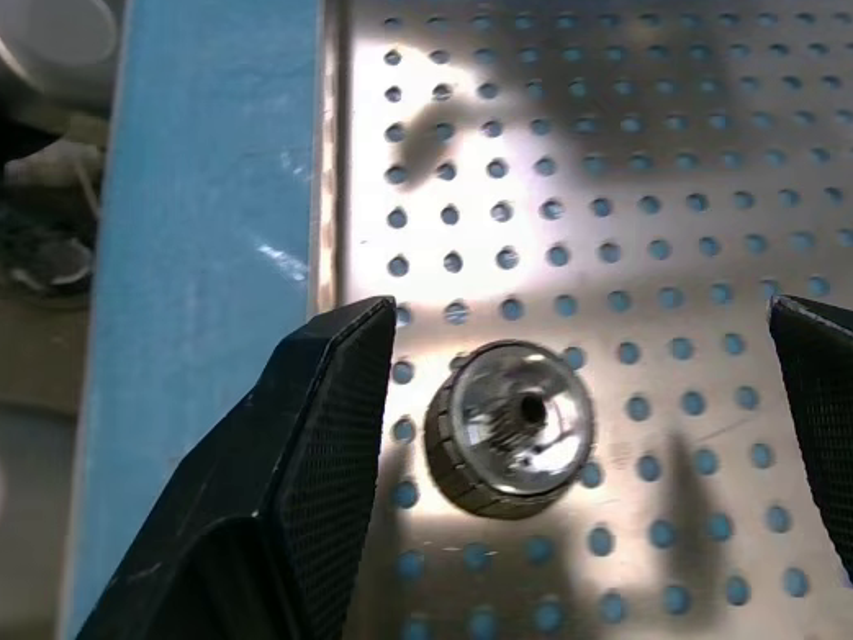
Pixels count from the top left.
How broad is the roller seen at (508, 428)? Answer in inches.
1.3 in

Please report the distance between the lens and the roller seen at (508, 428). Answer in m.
0.130 m

